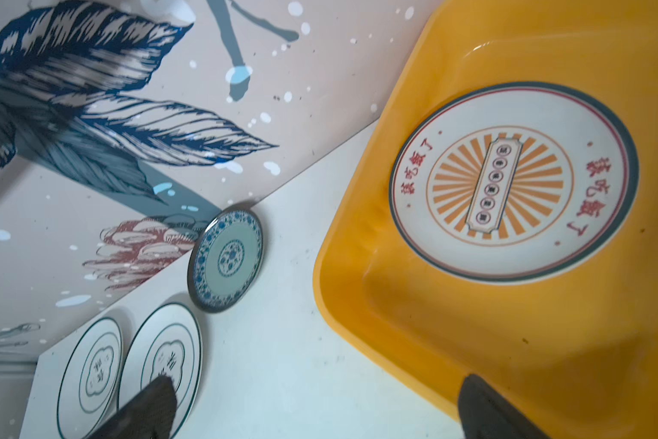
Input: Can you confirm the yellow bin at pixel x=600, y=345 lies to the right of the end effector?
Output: yes
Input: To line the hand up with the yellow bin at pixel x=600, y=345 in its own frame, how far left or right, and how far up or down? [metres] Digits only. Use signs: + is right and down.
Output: [0.202, 0.076]
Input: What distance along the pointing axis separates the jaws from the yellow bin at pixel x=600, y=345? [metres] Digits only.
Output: 0.082
